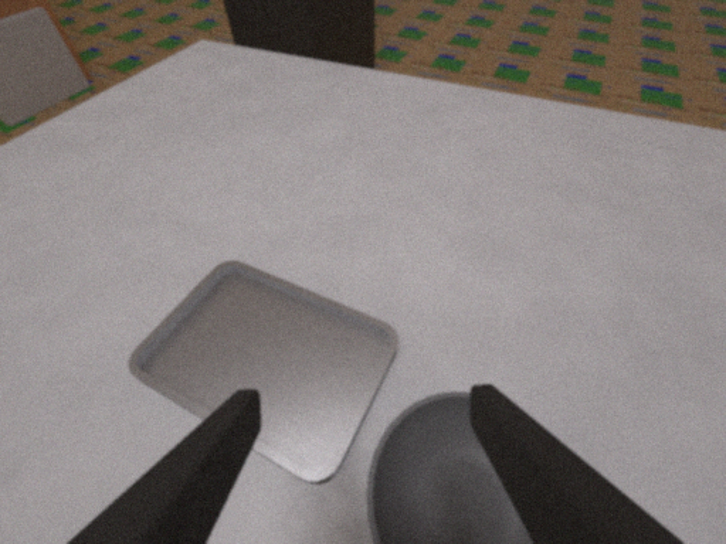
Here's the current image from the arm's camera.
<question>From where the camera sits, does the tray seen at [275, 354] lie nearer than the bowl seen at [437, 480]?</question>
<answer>no</answer>
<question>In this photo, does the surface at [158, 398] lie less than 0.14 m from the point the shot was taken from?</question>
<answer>no</answer>
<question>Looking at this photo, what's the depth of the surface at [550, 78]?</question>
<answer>approximately 185.0 cm</answer>
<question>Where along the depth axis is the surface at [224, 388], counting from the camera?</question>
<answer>approximately 23.5 cm</answer>
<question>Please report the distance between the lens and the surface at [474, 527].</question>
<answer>approximately 18.5 cm</answer>
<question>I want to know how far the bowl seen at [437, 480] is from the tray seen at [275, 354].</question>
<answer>approximately 12.6 cm</answer>
